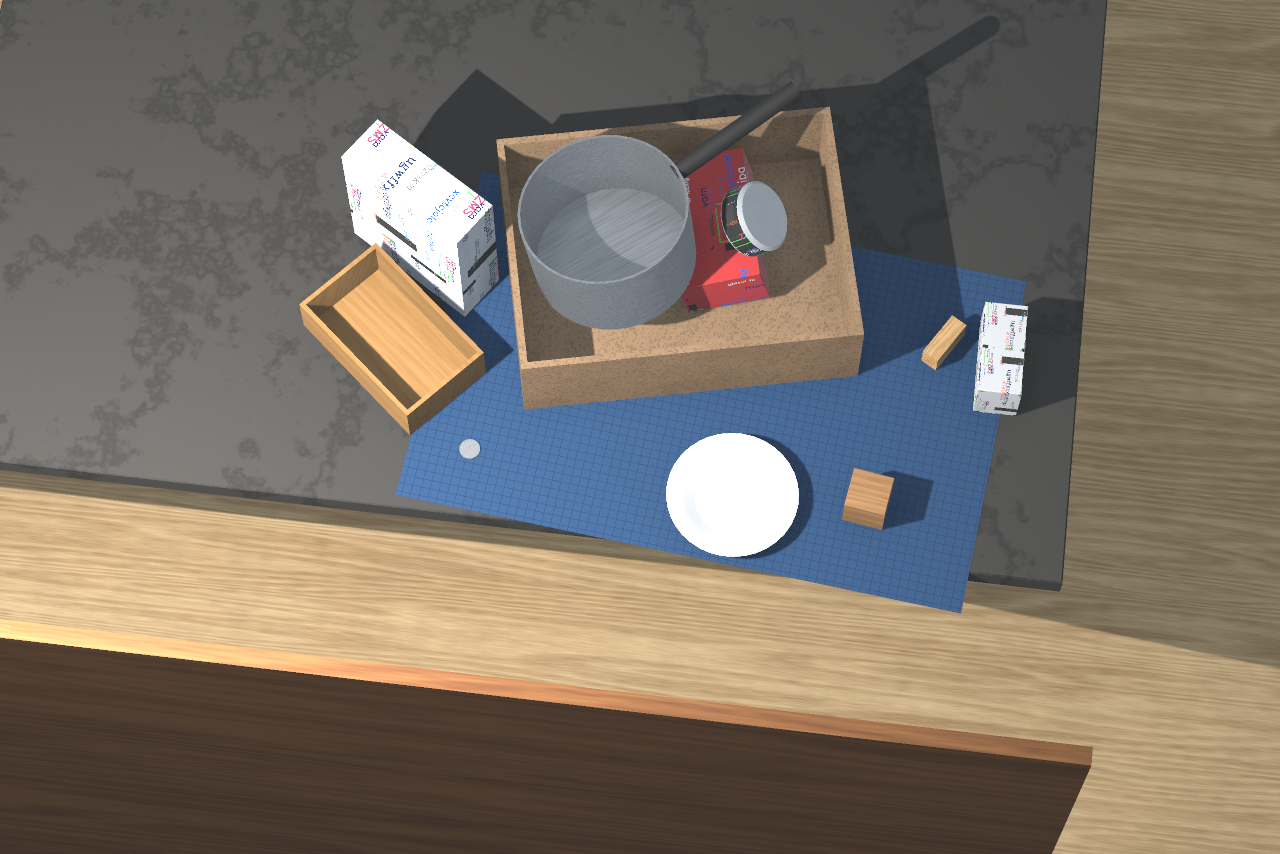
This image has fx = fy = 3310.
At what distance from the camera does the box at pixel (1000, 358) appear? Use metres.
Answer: About 3.89 m.
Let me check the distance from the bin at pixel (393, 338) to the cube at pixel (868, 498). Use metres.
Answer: About 0.60 m.
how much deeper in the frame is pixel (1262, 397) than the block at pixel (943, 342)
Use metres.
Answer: About 0.70 m.
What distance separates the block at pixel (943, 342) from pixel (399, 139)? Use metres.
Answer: About 0.69 m.
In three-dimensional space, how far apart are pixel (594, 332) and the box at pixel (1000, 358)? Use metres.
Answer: About 0.49 m.
